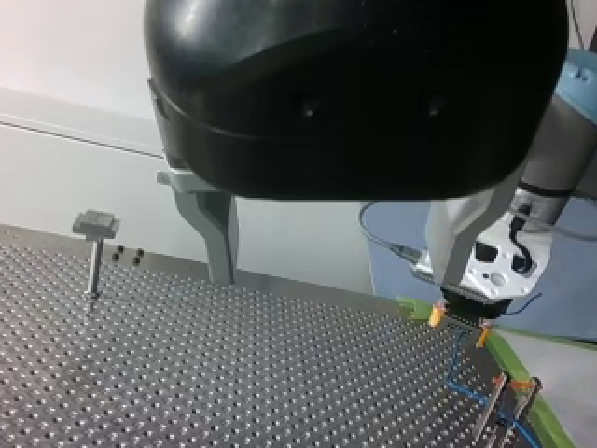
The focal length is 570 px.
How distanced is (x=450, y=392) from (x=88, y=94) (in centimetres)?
117.6

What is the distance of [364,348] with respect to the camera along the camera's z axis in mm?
748

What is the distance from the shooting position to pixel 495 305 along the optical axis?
0.59m

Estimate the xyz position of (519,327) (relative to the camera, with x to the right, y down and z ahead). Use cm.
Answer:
(37.6, 17.7, 96.7)

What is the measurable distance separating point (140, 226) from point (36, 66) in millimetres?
496

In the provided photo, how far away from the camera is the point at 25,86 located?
1429mm

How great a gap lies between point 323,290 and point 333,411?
0.29 meters

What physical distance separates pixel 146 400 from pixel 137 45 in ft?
3.59

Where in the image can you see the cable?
(478,398)

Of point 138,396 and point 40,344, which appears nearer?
point 138,396

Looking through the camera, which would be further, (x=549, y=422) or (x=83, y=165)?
(x=83, y=165)

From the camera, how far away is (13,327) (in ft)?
1.99

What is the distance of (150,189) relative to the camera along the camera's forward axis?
1.28 metres

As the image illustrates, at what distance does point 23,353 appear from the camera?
0.57m

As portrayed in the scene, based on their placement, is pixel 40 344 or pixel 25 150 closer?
pixel 40 344

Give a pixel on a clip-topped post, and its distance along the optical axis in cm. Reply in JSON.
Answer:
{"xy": [94, 252], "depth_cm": 68.2}

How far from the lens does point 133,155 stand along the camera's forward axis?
1.25 meters

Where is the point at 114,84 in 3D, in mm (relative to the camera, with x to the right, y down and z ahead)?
(-467, -353, 1451)

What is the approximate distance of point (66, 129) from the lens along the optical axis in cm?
123.2
